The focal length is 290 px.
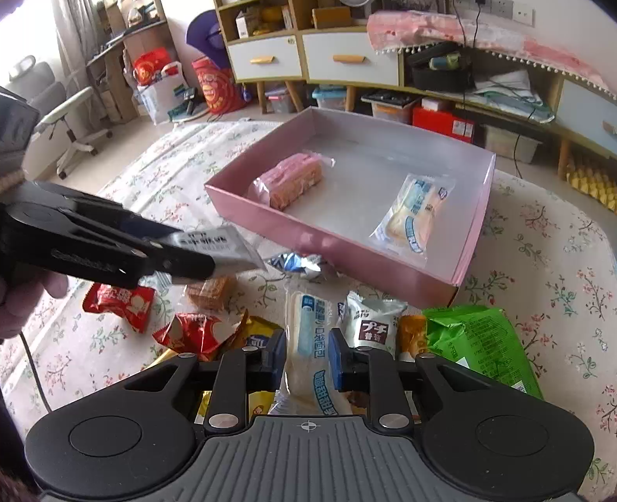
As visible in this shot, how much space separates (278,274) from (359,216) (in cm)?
9.6

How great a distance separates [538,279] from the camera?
0.202 meters

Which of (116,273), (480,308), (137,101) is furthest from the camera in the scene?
(137,101)

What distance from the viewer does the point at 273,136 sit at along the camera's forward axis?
1.093 ft

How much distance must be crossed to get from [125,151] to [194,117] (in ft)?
1.637

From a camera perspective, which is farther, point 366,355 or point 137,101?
point 137,101

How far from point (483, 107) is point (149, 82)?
5.635 feet

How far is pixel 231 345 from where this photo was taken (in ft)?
0.613

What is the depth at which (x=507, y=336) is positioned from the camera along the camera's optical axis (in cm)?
13.0

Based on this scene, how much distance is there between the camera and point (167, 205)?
0.346m

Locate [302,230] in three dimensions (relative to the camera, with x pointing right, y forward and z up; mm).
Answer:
(-5, 228, 16)

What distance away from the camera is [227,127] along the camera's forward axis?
0.470 m

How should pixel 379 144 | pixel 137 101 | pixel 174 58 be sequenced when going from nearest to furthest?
pixel 379 144
pixel 174 58
pixel 137 101

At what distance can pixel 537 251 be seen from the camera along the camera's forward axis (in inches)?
8.72

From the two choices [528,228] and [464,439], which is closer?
[464,439]

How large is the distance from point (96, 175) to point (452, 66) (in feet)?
5.964

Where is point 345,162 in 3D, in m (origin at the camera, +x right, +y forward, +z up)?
(0.045, 0.341, 0.108)

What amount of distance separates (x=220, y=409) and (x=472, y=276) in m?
0.227

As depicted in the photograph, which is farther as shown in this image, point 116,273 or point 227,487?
point 116,273

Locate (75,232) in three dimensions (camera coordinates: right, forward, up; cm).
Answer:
(-11.1, 10.6, 1.1)

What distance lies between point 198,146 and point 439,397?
1.603 feet

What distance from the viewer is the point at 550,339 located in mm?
166

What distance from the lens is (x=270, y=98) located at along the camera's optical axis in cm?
121.2
